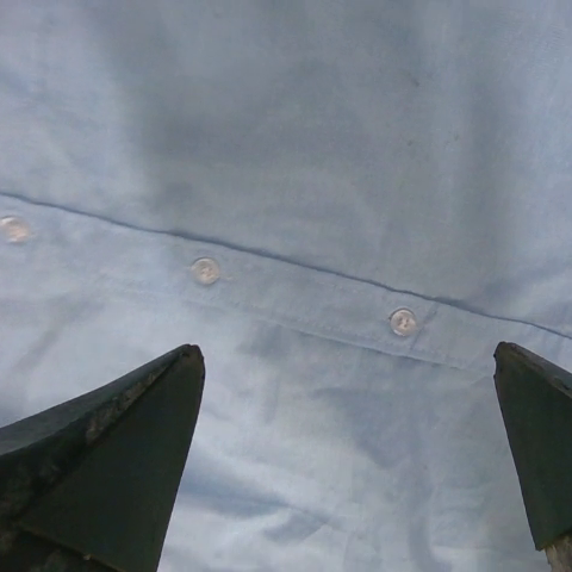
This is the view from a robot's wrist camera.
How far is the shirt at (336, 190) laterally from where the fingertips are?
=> 0.5 centimetres to the left
